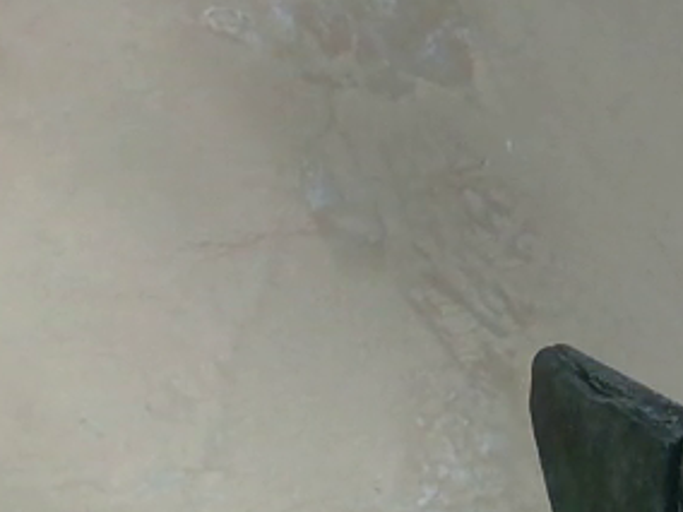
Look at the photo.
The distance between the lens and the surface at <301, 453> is 0.37 m.
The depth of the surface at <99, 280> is 0.37 m.
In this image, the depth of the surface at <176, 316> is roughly 0.37 m.
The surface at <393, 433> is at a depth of 0.37 m.
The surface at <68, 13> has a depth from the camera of 0.39 m.
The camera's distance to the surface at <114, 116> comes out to 0.38 m.
